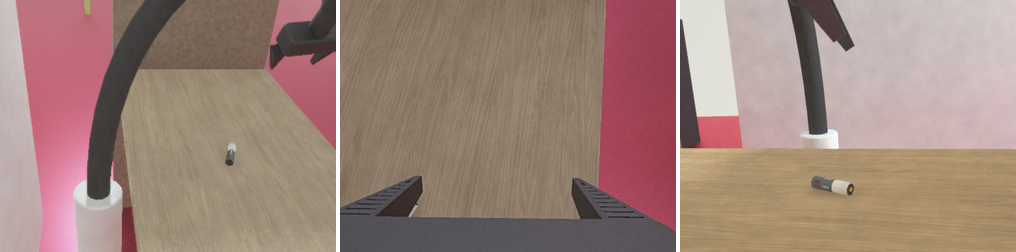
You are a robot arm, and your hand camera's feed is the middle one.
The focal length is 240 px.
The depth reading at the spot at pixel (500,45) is 41.5 centimetres.
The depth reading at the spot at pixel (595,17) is 43.9 centimetres.
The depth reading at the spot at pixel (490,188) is 34.8 centimetres.
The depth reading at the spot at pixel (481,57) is 40.8 centimetres.
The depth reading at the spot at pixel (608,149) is 101.5 centimetres.
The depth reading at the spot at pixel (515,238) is 6.9 centimetres.
